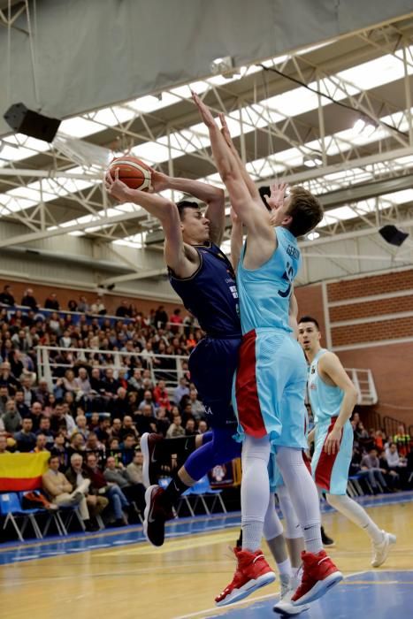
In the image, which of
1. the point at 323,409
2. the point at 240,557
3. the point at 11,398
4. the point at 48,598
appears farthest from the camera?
the point at 11,398

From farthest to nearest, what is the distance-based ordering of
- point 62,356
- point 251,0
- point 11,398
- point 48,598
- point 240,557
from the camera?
point 62,356, point 11,398, point 251,0, point 48,598, point 240,557

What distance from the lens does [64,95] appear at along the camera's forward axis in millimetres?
9250

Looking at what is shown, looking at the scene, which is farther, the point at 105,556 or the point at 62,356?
the point at 62,356

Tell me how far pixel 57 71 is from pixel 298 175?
10.8m

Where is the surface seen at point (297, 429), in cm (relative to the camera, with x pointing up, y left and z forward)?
(-61, -47, 425)

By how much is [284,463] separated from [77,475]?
385 inches

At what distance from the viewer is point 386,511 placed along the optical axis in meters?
13.0

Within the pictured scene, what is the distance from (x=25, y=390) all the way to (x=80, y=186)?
10209 millimetres

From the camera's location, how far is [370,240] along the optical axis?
30.6 meters

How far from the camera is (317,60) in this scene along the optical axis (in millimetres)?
18891

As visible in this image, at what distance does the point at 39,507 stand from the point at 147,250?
769 inches

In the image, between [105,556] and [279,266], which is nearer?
[279,266]

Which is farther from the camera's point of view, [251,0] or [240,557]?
[251,0]

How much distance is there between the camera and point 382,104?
70.0ft

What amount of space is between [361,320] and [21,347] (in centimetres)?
1556

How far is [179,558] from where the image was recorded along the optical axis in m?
7.80

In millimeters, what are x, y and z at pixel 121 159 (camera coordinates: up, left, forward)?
(873, 494, 4848)

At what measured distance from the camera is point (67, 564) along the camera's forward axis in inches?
312

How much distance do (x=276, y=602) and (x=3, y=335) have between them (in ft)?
46.1

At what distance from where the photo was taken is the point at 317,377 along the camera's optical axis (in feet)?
22.4

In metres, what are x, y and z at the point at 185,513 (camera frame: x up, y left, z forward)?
(-3.89, 0.41, 15.89)

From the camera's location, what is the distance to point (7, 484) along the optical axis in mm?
12445
